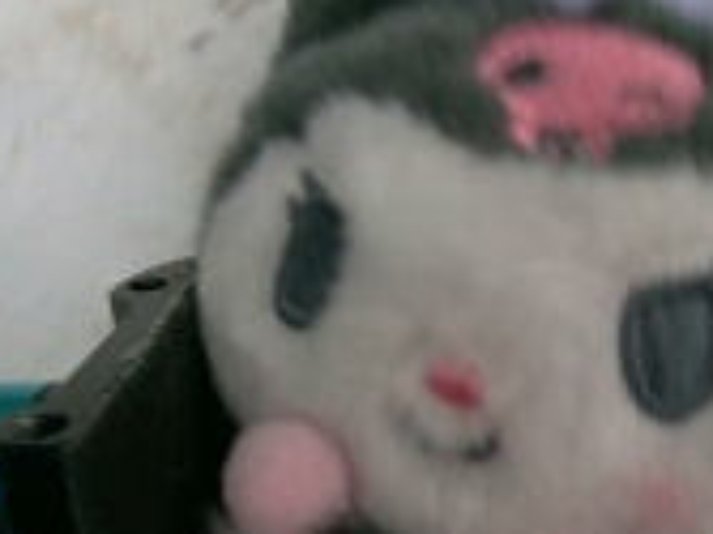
**The point at [96, 117] closer than 200 mm to the lens?**
yes

**Camera-to-soft toy near [544, 403] range? In millimeters, please.**
about 71 mm

**How far into the scene is the point at [420, 348], counting from the camera? In millimeters, please.**
about 75 mm

**How far is the point at [544, 254] from the soft toy near [544, 403]? In millimeters, please.**
about 12 mm

**From the camera, how far is the point at [544, 254]? In millimeters, please.**
about 73 mm

**At what distance from the camera does the point at [125, 454] appear? In millimeters, please.**
about 78 mm

**Need depth of the point at [668, 412] from the camera. In millimeters, please.**
about 71 mm

**What's the distance to the point at [189, 433] from the camera position? In millimeters, please.**
about 89 mm

